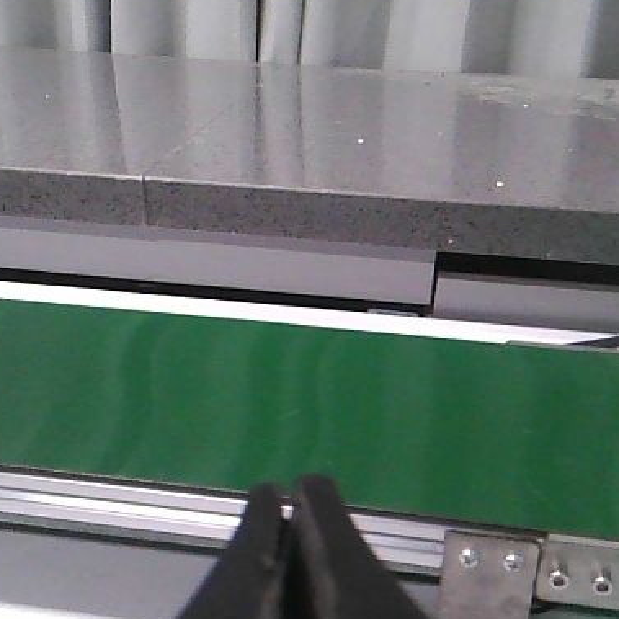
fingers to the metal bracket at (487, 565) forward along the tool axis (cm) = 15
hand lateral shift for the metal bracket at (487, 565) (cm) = right: 7
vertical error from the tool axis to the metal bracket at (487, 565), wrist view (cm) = down: 12
